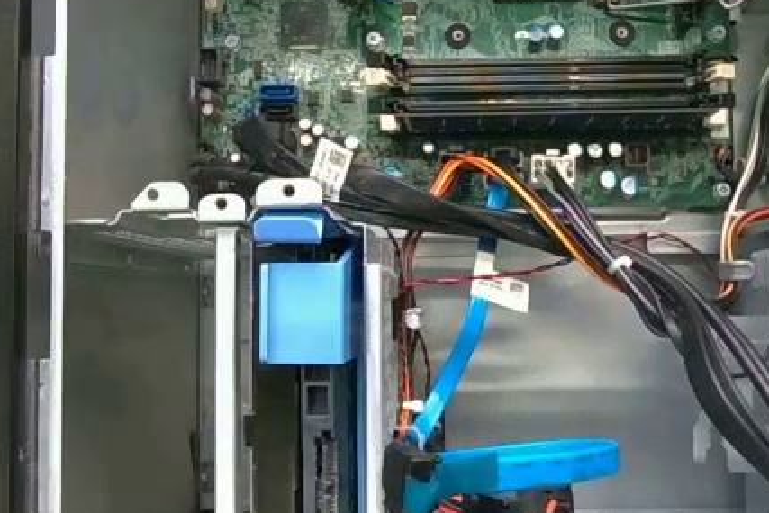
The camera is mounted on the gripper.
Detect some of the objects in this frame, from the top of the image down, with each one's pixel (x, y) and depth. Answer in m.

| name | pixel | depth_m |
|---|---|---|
| metal drive bracket | [289, 193] | 0.188 |
| black cable bundle | [368, 195] | 0.260 |
| metal drive bracket | [159, 197] | 0.185 |
| metal drive bracket | [227, 207] | 0.185 |
| blue plastic drive caddy | [305, 310] | 0.184 |

